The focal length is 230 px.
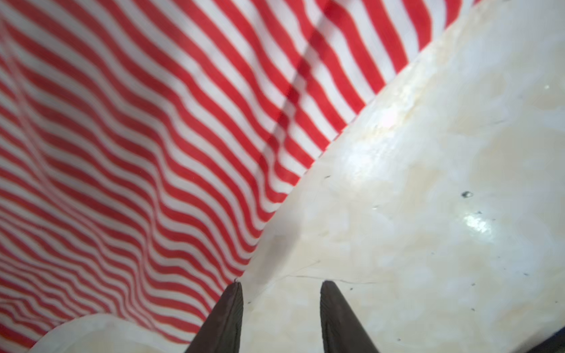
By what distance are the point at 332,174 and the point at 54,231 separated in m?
0.150

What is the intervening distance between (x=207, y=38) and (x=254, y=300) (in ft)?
0.436

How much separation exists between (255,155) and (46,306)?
17.6cm

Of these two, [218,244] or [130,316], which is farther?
[130,316]

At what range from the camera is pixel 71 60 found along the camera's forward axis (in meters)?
0.084

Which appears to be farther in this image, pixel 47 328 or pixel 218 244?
pixel 47 328

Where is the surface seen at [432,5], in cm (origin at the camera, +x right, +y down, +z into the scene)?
(5.0, -5.4, 7.6)

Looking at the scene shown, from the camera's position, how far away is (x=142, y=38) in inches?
3.17

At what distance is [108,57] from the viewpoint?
83 millimetres

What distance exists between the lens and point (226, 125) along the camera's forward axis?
3.69 inches

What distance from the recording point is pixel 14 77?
87 mm

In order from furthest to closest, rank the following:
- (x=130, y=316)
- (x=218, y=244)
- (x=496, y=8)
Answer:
(x=130, y=316) → (x=218, y=244) → (x=496, y=8)

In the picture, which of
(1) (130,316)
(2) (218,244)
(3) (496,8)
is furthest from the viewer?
(1) (130,316)

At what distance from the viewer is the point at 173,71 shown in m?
0.085

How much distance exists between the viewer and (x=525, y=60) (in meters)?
0.083

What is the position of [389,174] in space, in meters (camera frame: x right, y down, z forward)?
(0.048, -0.001, 0.103)

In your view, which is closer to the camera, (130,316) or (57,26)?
(57,26)

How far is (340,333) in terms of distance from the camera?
0.226ft

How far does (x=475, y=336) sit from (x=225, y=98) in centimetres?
20.4

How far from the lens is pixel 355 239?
11.9 cm

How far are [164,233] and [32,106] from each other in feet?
0.248

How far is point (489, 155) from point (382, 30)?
69 mm

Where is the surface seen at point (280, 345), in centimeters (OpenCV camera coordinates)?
(-0.1, 10.9, 15.9)
